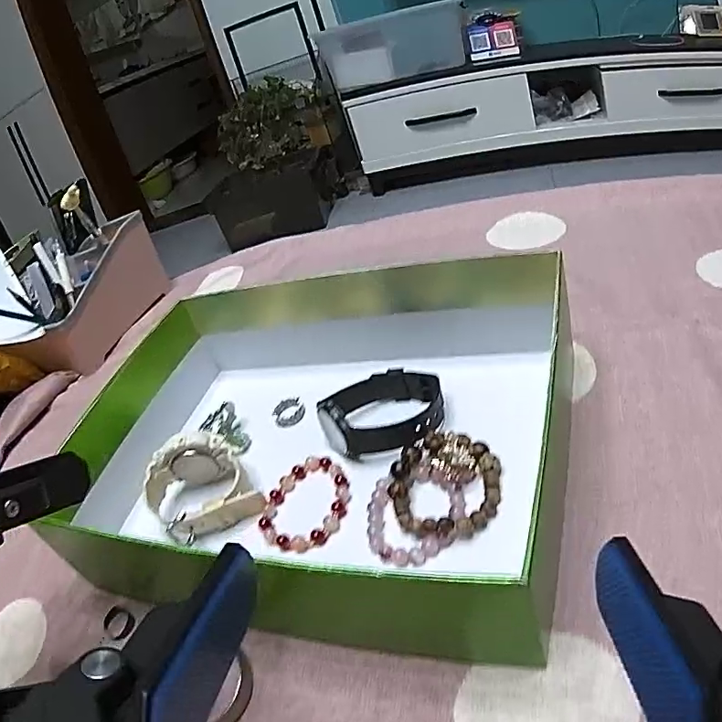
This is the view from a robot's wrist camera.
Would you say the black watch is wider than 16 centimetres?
no
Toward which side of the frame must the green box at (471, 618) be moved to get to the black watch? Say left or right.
left
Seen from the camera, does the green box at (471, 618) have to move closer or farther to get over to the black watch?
farther
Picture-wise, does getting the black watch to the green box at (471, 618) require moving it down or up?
down
